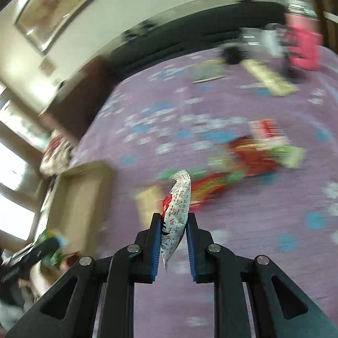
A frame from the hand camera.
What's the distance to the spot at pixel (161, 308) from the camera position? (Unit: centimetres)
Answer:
15.3
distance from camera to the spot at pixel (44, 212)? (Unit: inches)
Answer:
82.0
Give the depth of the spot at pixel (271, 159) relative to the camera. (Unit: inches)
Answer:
6.8
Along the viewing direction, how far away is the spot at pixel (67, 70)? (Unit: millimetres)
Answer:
1591
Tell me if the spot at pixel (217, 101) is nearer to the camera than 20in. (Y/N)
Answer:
Y
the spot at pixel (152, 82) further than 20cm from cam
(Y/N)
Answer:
Y
